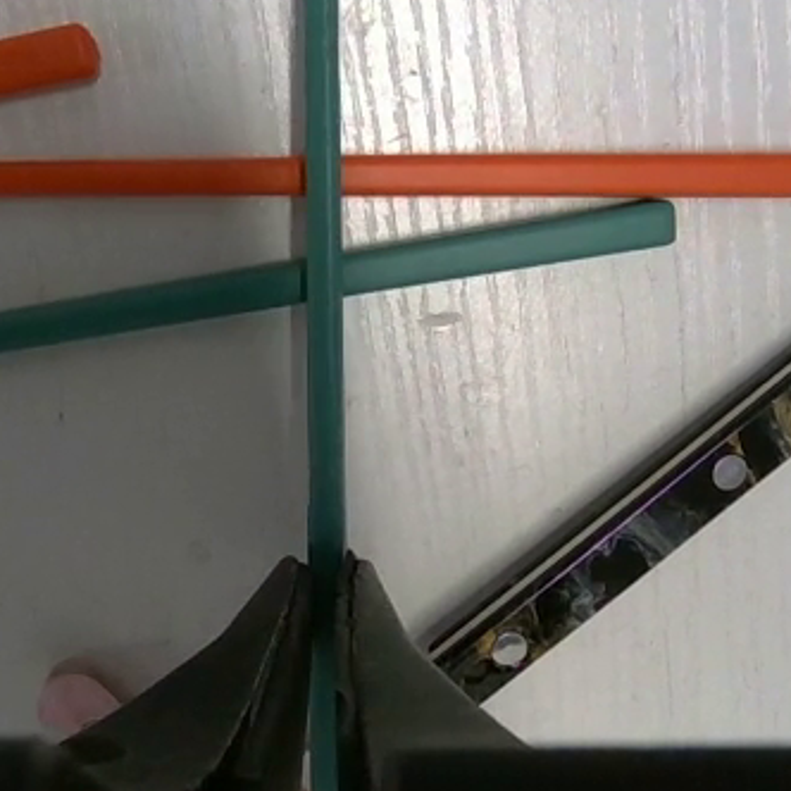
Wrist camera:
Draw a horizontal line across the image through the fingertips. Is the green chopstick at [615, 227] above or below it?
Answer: Above
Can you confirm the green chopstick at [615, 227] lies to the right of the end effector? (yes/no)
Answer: Yes
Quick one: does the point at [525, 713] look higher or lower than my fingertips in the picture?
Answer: Lower
